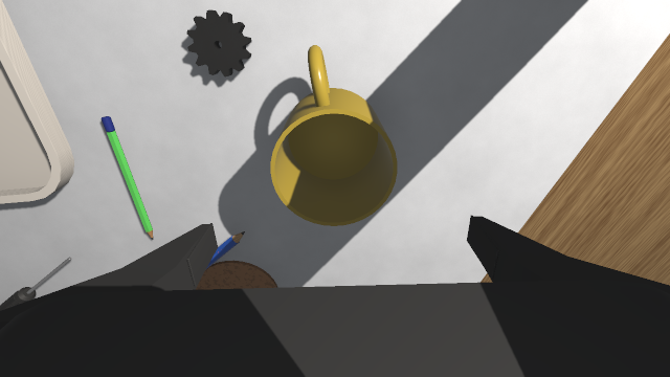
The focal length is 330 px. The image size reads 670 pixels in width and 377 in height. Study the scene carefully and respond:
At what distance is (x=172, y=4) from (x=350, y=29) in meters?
0.14

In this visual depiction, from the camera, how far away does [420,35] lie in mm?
263

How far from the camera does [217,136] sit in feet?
0.98

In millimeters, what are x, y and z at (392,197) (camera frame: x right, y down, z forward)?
(57, 9, 328)

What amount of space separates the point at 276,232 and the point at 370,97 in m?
0.17

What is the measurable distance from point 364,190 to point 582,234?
3.768 ft

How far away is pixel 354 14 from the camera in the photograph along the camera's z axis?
25.6 cm

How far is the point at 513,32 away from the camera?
0.26 metres

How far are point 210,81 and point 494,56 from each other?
9.45 inches

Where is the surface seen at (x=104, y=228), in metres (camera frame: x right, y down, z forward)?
(-0.241, 0.042, 0.340)

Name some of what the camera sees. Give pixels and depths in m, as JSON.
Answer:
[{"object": "mug", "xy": [332, 155], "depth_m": 0.303}, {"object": "screwdriver", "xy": [28, 291], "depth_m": 0.362}, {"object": "pencil", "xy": [127, 172], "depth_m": 0.305}, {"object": "gear", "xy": [212, 37], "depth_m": 0.251}]

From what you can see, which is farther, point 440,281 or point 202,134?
point 440,281

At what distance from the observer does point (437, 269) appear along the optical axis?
14.53 inches

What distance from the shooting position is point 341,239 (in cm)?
34.9

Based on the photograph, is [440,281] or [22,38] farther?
[440,281]

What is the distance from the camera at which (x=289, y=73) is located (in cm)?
27.4

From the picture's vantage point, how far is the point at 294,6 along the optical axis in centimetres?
25.3

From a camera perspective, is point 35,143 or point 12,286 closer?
point 35,143
